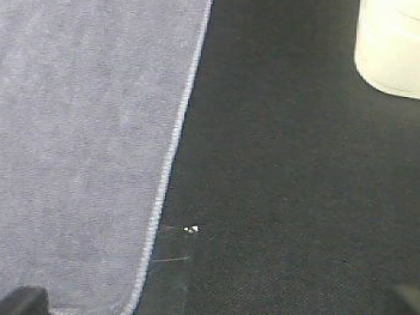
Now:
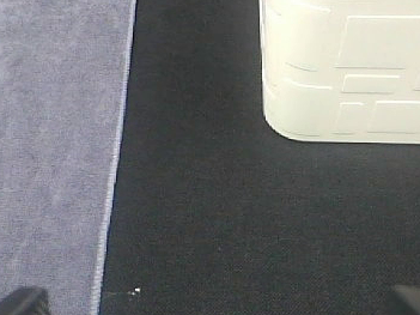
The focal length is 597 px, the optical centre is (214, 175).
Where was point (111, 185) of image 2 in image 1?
[181, 113]
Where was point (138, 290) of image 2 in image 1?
[195, 228]
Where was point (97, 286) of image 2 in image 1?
[155, 218]
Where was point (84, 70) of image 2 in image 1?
out of view
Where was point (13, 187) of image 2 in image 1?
[83, 101]
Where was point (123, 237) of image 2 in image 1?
[187, 171]
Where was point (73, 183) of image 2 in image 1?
[143, 106]
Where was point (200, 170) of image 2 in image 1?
[276, 111]
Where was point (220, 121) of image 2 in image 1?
[305, 60]
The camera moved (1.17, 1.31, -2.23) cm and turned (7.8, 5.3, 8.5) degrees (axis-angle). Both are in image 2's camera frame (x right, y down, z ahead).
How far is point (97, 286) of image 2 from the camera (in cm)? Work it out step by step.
Same point in image 1: (155, 218)
Lens distortion: small
Without the rotation = (155, 218) rotated by (-7.8, -5.3, -8.5) degrees = (110, 315)
Shift in y = 315 - 286 = 29 px
Pixels from centre = 315 - 175 = 140 px
Depth = (focal length · move down - pixels from centre · move ahead) / shift = (597 · 1.31 - 140 · (-2.23)) / 29 = (782.07 - (-312.2)) / 29 = 1094.27 / 29 = 37.7 cm
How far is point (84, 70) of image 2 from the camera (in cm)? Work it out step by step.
Same point in image 1: out of view, so can't triangulate
Depth ≈ 49.8 cm
